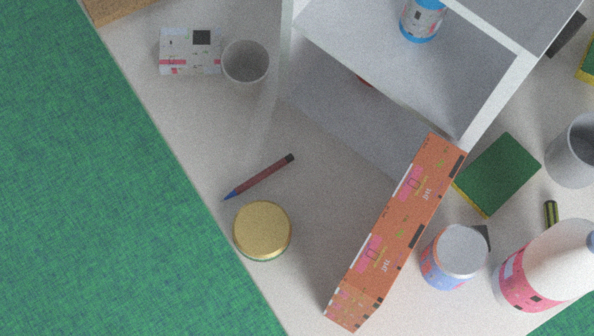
measured distance the box near (190, 51) to the marker near (260, 176) (cm): 22
viewer distance to the box near (190, 51) (cm): 129
depth reading for the marker near (260, 176) (cm): 125
spatial distance the spot at (587, 179) to the spot at (106, 171) (cm): 133
